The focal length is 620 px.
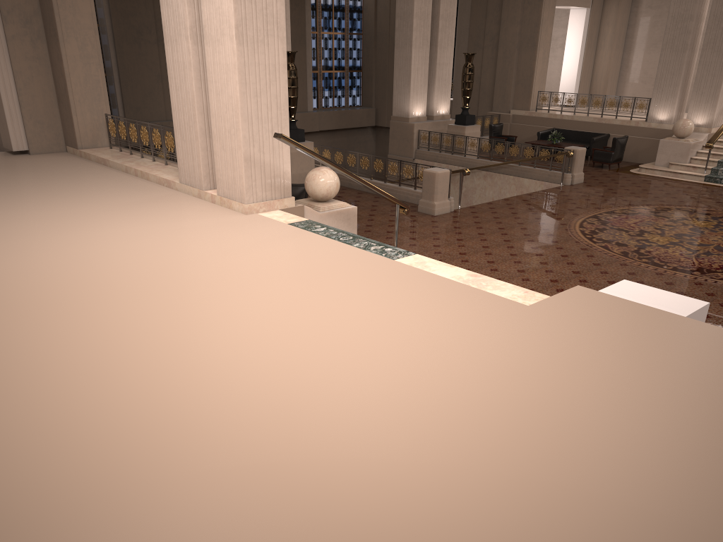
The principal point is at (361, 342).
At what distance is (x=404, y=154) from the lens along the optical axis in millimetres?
18191

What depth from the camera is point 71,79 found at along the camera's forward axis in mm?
11076

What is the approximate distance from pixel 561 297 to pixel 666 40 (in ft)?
49.2

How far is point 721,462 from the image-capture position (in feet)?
10.4

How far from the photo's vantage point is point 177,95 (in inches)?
323

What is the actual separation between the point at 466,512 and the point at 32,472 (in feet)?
6.85

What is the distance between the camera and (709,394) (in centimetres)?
381

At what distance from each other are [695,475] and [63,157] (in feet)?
38.7

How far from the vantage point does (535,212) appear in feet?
39.8

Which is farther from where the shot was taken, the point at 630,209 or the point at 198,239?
the point at 630,209

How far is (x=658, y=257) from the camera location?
9595 millimetres

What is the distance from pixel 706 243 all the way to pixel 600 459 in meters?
8.81

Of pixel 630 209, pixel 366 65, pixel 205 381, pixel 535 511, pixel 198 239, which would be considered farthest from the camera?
pixel 366 65

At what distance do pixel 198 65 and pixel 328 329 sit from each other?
4968 mm

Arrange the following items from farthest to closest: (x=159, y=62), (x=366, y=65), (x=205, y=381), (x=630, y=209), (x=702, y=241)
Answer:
(x=366, y=65)
(x=159, y=62)
(x=630, y=209)
(x=702, y=241)
(x=205, y=381)

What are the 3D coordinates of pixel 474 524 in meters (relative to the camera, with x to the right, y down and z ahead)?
(0.49, 0.80, 2.73)

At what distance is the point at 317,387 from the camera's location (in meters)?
3.82

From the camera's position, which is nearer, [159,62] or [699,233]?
[699,233]

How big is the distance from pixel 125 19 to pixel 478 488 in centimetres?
1966

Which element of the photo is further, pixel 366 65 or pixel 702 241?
pixel 366 65

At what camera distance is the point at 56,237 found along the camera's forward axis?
6.70m

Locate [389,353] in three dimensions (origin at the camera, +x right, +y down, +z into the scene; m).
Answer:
(0.19, 0.08, 4.25)

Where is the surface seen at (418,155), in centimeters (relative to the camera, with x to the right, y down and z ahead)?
(163, -537, 1787)
